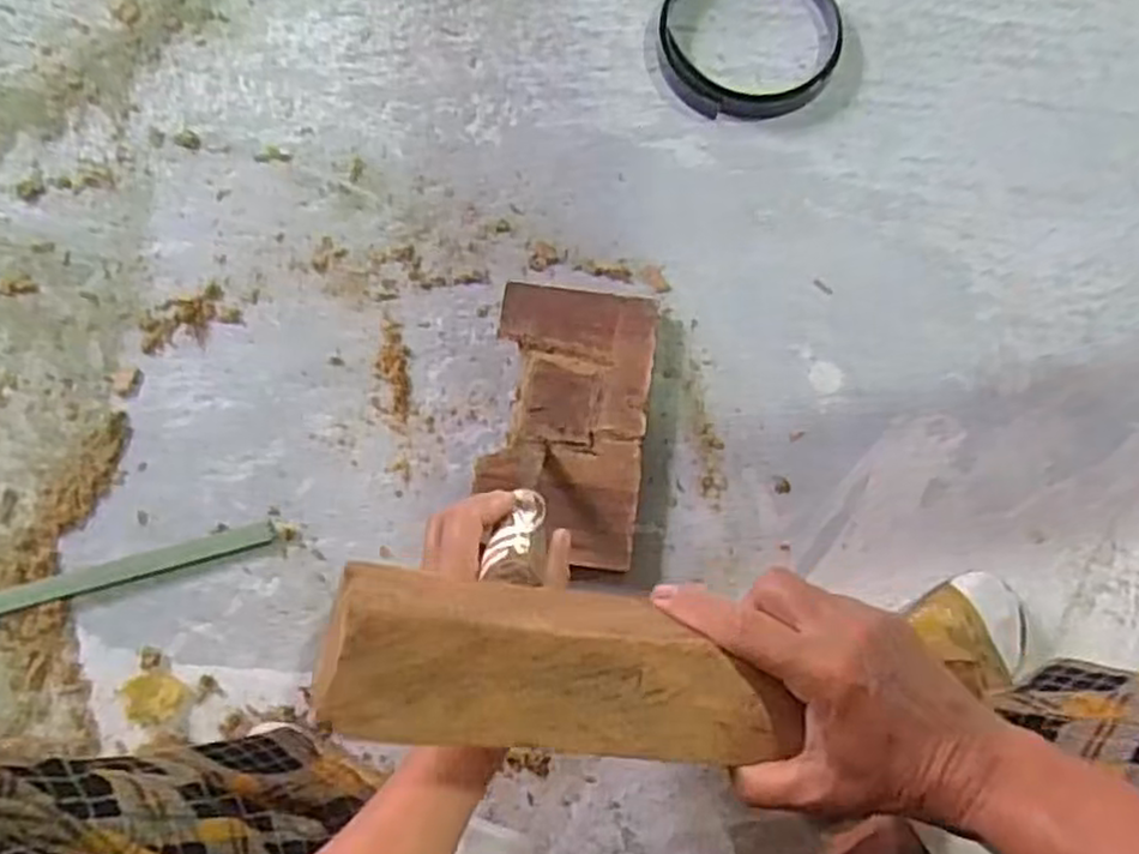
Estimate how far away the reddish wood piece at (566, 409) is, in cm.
65.5
